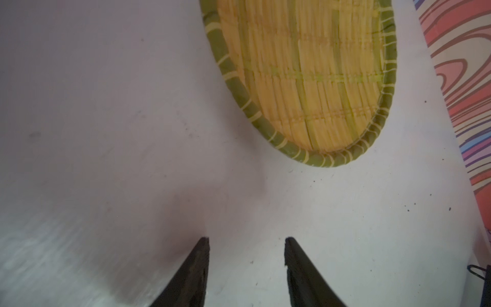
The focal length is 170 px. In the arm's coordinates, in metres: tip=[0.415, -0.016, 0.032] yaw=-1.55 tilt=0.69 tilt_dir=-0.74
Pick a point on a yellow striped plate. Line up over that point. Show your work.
Yellow striped plate: at (305, 74)
Going straight down, the gripper lands at: (234, 236)
Error right in the image: about 0.052 m
Error up in the image: about 0.103 m
Image right, in the arm's axes = (cos(yaw), sin(yaw)) = (cos(-1.55), sin(-1.55)) = (0.021, -1.000)
Image up, in the arm's axes = (-sin(yaw), cos(yaw)) = (1.000, 0.021)
Move = error right * image right + error up * image up = 0.052 * (0.021, -1.000) + 0.103 * (1.000, 0.021) = (0.104, -0.050) m
Goal = tip + move = (0.415, -0.016) + (0.104, -0.050) = (0.519, -0.066) m
Distance to move = sqrt(0.104^2 + (-0.050)^2) = 0.115 m
Lined up to begin with (within 0.02 m)? 0.115 >= 0.02, so no
